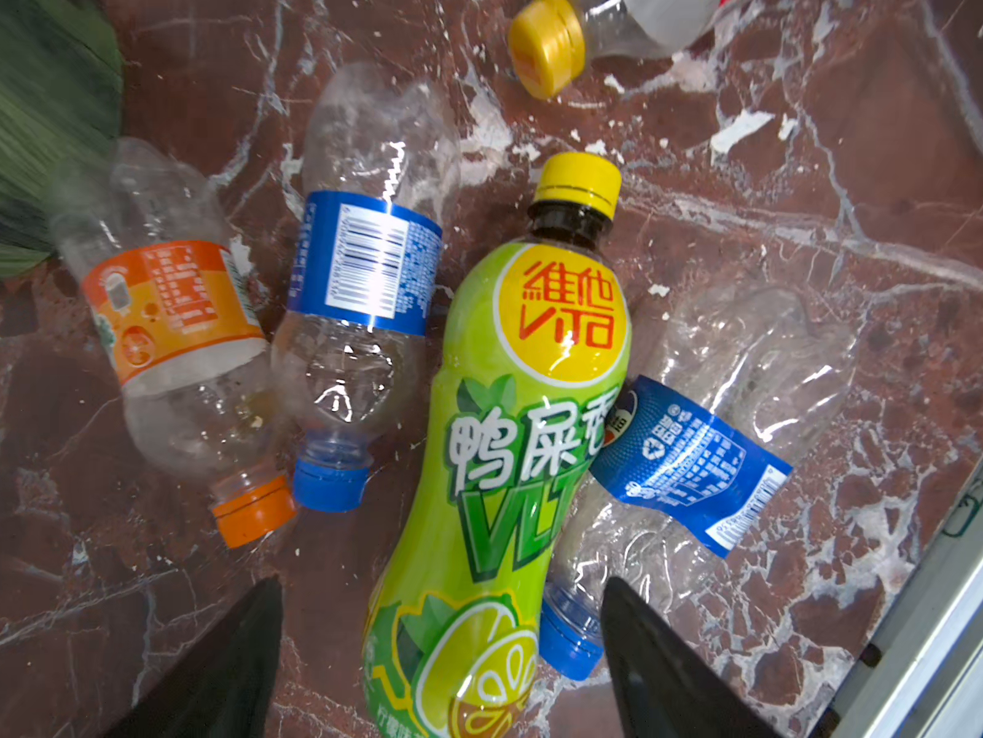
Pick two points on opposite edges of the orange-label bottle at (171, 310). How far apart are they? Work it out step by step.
True size ≈ 4.1 cm
Edges: (152, 246), (185, 353)
Size in the image = √((185 - 152)² + (353 - 246)²) = 112 px
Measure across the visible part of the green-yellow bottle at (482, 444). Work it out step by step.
True size ≈ 5.5 cm
Edges: (428, 429), (584, 472)
Size in the image = √((584 - 428)² + (472 - 429)²) = 162 px
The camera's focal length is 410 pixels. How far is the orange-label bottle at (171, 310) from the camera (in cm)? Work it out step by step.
Distance = focal length · true size / size in the image = 410 · 4.1 / 112 = 15.0 cm
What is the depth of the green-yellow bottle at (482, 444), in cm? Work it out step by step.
Distance = focal length · true size / size in the image = 410 · 5.5 / 162 = 13.9 cm
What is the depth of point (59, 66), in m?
0.183
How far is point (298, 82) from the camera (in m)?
0.207
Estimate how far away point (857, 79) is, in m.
0.179
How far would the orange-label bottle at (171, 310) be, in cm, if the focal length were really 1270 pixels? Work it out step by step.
Distance = focal length · true size / size in the image = 1270 · 4.1 / 112 = 46.5 cm
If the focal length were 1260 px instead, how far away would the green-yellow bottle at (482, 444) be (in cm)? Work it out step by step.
Distance = focal length · true size / size in the image = 1260 · 5.5 / 162 = 42.8 cm
